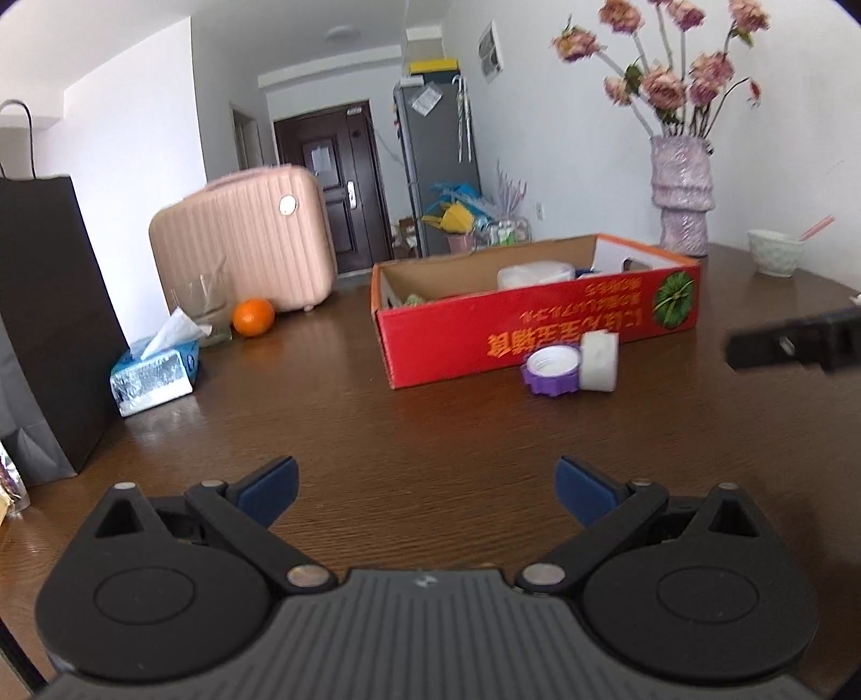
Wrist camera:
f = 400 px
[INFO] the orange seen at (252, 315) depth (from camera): 54 cm.
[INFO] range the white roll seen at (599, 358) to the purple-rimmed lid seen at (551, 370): 4 cm.
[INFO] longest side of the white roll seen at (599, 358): 4 cm.
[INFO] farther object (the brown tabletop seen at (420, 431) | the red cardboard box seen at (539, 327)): The red cardboard box.
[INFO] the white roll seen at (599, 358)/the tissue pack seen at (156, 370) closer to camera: The white roll.
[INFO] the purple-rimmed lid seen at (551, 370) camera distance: 29 cm.
